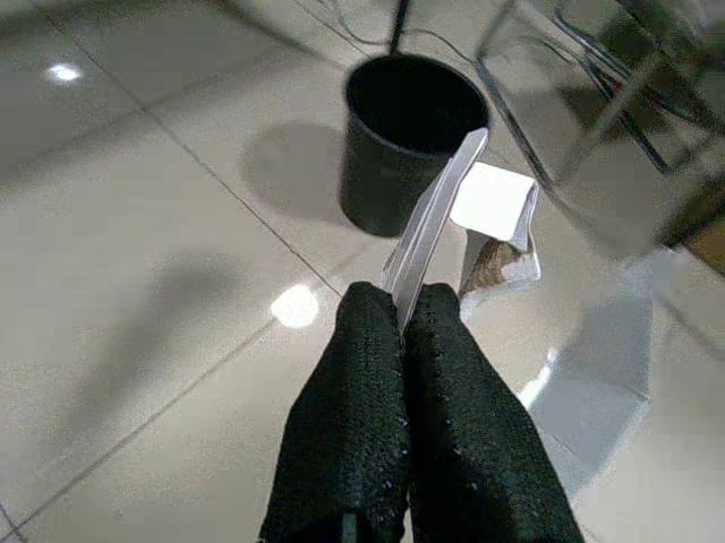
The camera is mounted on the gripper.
The camera is separated from the spot at pixel column 607, row 244 by 97.4 centimeters.
Relative to the camera, the white card at pixel column 436, row 216 sits at a depth of 9.5 centimeters.
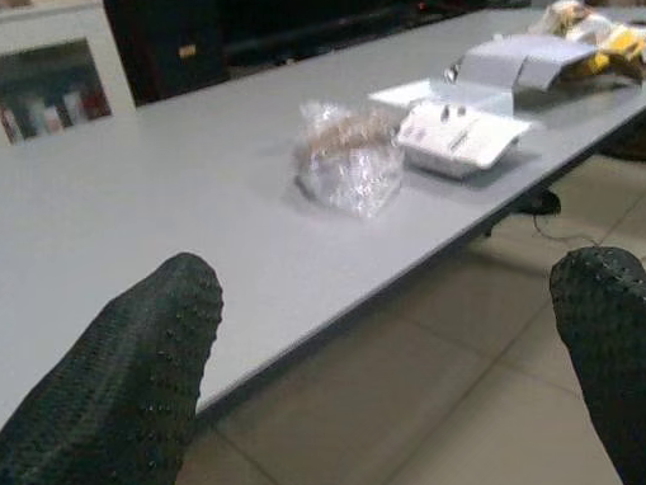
The camera is separated from the plastic bag at pixel column 348, row 158 by 46.9 centimeters.
Relative to the camera, the spot at pixel column 320, row 182 sits at a depth of 45.9 centimeters.
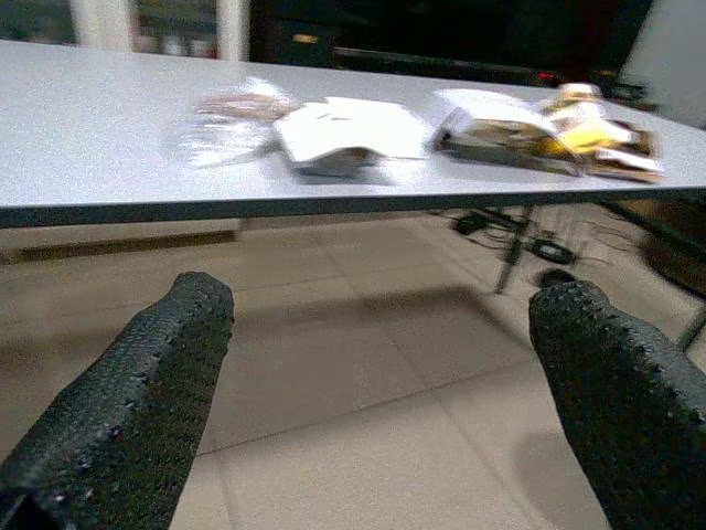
The camera is separated from the spot at pixel column 491, row 114 by 50.3 centimeters.
Relative to the camera, the packets at pixel column 346, row 134 sits at a depth of 42.1 centimeters.
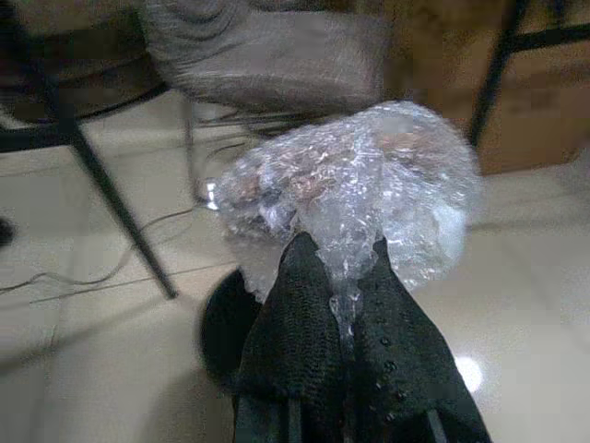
The camera is separated from the bubble-wrap wad at pixel column 355, row 199 by 9.2 centimeters.
Relative to the camera, the spot at pixel column 358, row 240 sits at a depth of 7.9 centimeters.
